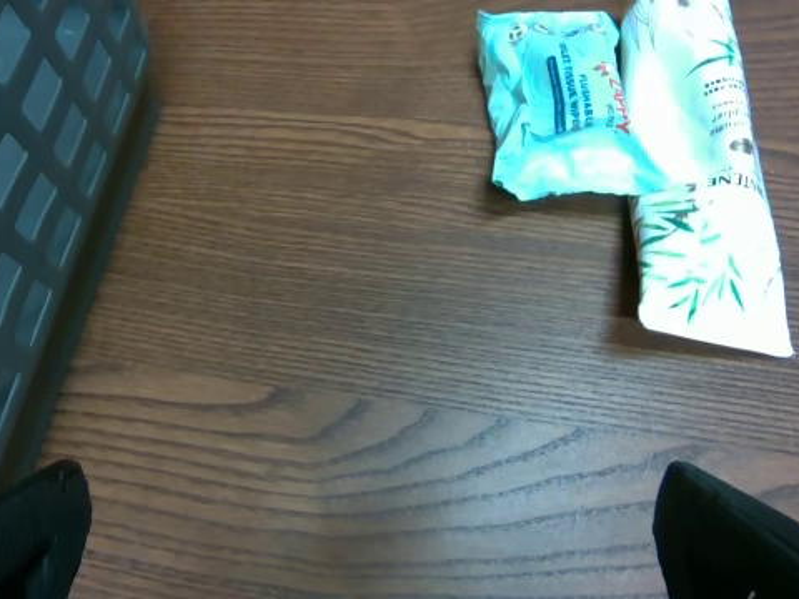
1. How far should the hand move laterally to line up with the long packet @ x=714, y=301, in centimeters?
14.8cm to the right
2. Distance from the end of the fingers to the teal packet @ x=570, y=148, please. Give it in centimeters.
21.3cm
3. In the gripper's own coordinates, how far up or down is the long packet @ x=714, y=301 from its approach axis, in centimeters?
2.7cm down
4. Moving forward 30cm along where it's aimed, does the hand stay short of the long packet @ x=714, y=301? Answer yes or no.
no
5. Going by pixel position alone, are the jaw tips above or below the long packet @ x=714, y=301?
below
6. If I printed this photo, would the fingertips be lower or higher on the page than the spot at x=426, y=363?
lower
